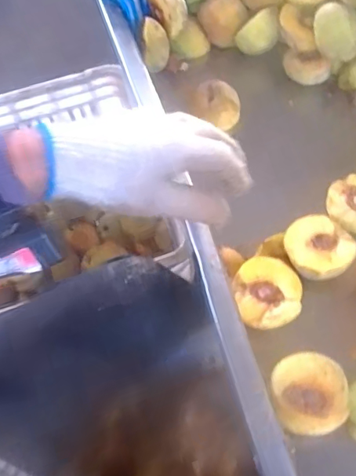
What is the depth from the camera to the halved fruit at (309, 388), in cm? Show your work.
Edges: (311, 351), (311, 436)
Actual size across the line of sight ≈ 6.5 cm
Size in the image = 436 - 351 = 85 px
Focal length ≈ 520 px
Distance = focal length * actual size / size in the image = 520 * 6.5 / 85 = 39.8 cm
